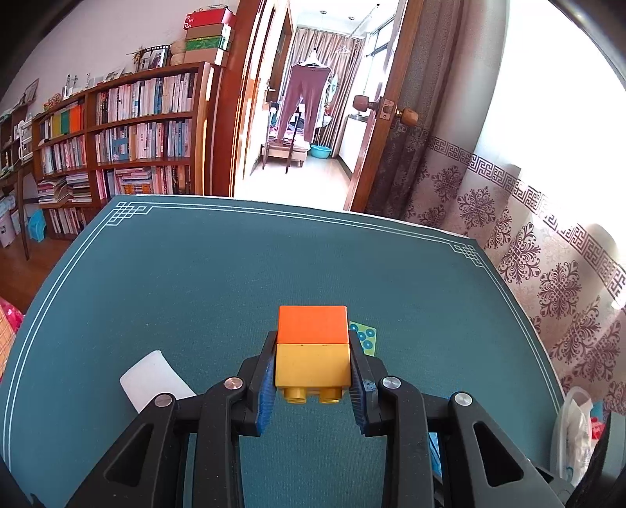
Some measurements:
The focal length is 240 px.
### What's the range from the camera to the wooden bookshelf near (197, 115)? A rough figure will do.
Around 0.84 m.

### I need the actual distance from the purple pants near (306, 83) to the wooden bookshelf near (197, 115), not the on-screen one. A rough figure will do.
Around 1.69 m.

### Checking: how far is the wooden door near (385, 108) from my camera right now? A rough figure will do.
Around 0.49 m.

